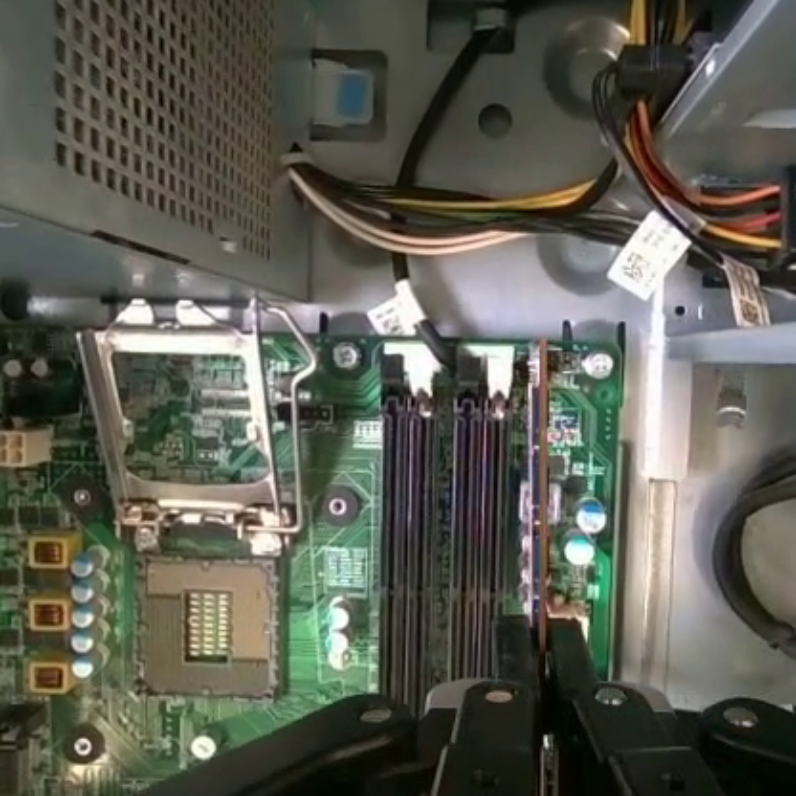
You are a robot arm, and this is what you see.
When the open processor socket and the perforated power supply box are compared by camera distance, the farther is the open processor socket.
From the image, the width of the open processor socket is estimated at 41 millimeters.
